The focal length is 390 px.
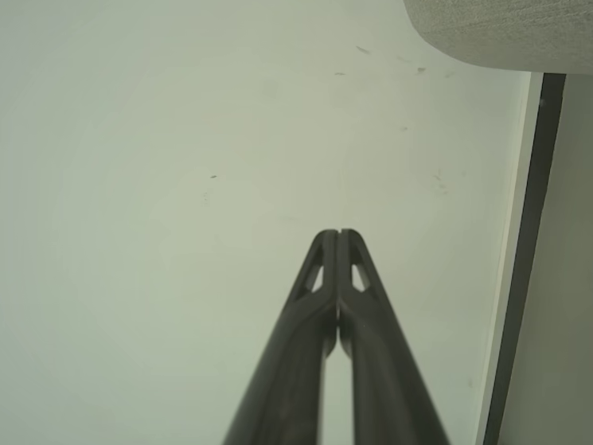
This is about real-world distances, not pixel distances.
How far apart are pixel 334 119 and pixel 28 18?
16.86 inches

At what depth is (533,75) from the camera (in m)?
0.552

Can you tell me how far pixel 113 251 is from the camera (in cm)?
69.9

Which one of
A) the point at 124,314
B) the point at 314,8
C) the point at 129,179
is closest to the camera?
the point at 314,8

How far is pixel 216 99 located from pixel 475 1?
1.363 ft

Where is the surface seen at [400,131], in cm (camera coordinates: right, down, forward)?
(16.8, -14.6, 60.5)

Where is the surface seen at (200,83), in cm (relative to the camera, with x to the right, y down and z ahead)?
(-13.4, -20.2, 58.8)

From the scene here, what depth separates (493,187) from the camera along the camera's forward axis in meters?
0.638

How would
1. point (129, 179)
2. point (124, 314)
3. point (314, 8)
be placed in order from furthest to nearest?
point (124, 314), point (129, 179), point (314, 8)

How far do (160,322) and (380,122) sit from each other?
0.538 meters

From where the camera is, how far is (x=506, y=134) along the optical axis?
60.0 cm

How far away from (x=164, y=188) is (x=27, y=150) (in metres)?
0.197

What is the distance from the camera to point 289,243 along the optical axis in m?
0.692

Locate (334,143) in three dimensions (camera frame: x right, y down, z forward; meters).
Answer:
(0.063, -0.127, 0.618)

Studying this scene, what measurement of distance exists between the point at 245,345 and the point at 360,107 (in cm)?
50.4

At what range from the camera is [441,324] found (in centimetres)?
76.1

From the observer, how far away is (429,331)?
2.526 ft

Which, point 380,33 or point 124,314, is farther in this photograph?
point 124,314

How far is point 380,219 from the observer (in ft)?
2.192

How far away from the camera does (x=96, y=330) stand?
765mm

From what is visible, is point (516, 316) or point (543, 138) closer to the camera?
point (543, 138)

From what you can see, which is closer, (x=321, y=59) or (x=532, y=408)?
(x=321, y=59)

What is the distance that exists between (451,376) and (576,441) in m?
0.266
